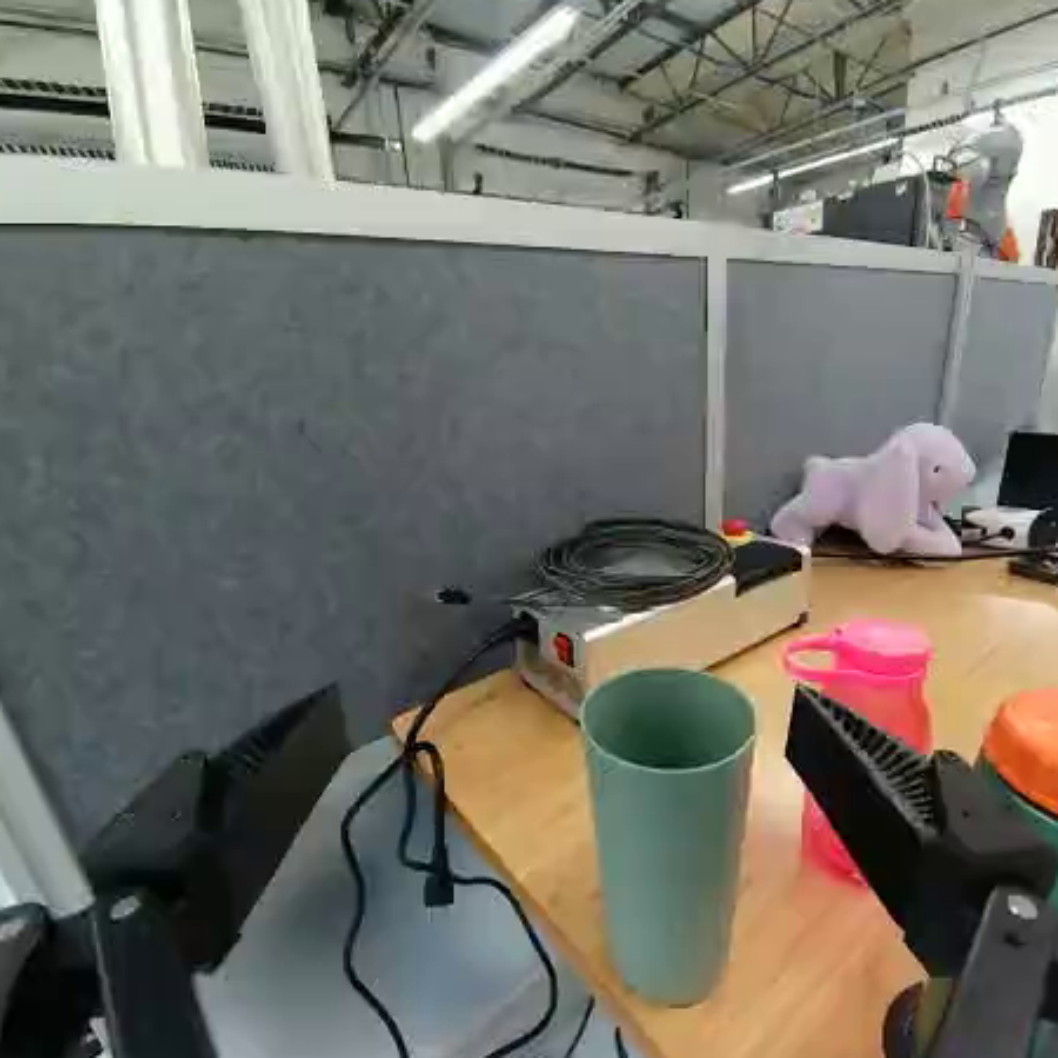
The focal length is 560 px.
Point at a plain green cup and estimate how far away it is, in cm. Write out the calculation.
Position in the image: (671, 734)
Edge pixels: (667, 671), (667, 1002)
Size in the image = 1002 - 671 = 331 px
Physical size ≈ 17.4 cm
Distance = focal length * physical size / size in the image = 560 * 17.4 / 331 = 29.4 cm
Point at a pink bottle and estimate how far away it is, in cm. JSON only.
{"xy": [873, 678], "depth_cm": 31.7}
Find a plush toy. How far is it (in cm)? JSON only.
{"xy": [885, 494], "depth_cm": 80.2}
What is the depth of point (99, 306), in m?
0.392
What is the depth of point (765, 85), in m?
5.510
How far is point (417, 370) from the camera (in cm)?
54.1
